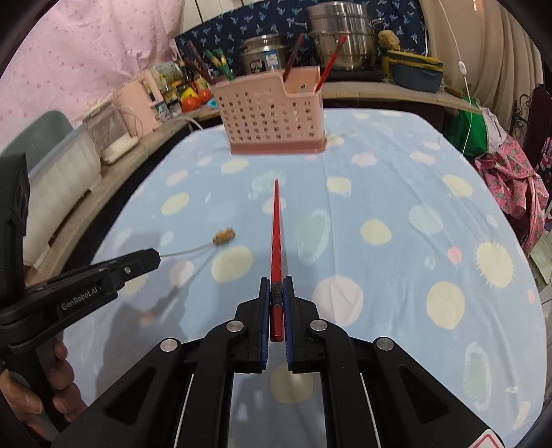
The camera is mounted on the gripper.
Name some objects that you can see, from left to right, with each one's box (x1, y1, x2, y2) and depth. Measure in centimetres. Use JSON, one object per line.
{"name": "red tomato", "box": [181, 96, 201, 112], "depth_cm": 76.5}
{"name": "red tomato", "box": [198, 89, 213, 104], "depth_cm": 82.5}
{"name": "pink plastic basket", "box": [212, 66, 326, 154], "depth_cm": 31.7}
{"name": "silver rice cooker", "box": [240, 34, 290, 74], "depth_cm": 68.7}

